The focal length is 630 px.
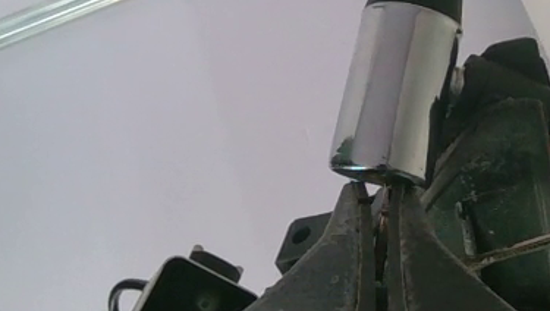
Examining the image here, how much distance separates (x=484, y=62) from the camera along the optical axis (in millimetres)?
145

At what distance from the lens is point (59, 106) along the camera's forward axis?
0.999 meters

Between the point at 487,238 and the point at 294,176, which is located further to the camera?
the point at 294,176

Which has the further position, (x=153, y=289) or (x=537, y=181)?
(x=153, y=289)

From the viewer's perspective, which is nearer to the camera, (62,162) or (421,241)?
(421,241)

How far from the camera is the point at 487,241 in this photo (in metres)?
0.162

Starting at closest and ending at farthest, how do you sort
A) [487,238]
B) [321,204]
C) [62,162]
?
[487,238] → [321,204] → [62,162]

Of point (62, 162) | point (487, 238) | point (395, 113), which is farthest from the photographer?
point (62, 162)

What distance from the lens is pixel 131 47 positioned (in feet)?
3.241

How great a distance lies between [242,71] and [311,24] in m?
0.120

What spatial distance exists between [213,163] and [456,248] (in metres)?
0.755

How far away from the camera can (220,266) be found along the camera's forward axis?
0.870 ft

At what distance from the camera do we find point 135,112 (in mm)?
962

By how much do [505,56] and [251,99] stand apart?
775 millimetres

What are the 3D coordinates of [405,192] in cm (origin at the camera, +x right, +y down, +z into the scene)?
(2.8, 0.8, 13.3)

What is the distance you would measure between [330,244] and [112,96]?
0.911 meters

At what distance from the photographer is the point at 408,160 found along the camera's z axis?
132 millimetres

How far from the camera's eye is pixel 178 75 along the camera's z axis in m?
0.956

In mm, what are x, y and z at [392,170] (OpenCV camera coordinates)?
(25, 3, 131)

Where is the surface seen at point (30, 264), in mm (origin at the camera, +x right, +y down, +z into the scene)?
(-331, 149, 956)

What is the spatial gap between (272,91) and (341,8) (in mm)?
157

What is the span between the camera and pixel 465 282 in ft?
0.284

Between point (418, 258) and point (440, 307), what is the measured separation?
0.020 m
